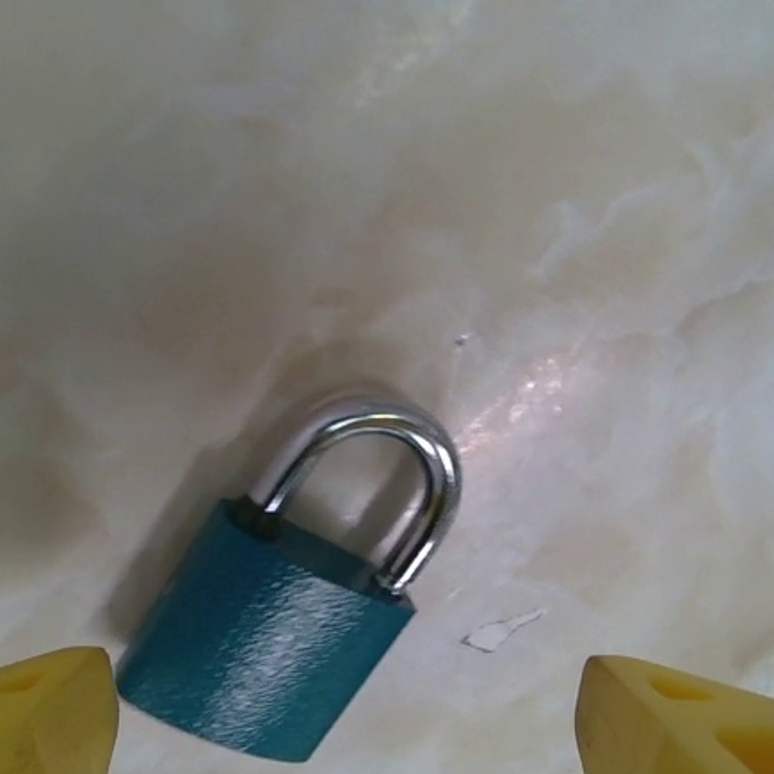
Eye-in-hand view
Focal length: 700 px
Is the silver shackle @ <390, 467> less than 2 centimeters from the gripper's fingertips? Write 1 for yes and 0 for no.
0
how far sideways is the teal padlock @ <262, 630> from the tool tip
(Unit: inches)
Close to 0.5 inches left.
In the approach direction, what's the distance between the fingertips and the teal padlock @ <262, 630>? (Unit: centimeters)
The teal padlock @ <262, 630>: 1.2 centimeters.
